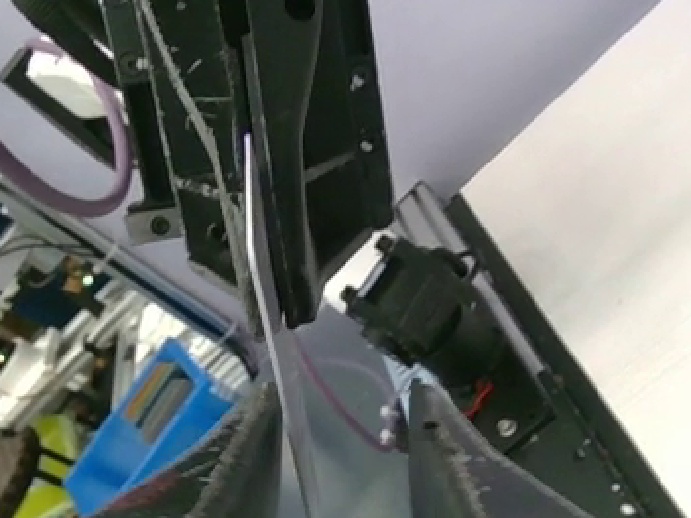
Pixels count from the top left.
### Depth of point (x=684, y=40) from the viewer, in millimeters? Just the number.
719

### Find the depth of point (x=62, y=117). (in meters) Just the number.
0.542

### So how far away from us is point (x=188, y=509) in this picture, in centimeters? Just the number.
8.5

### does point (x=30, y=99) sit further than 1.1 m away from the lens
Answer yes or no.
no

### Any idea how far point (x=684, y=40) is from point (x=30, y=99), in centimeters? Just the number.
57.1

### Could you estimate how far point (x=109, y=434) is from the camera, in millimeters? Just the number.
857

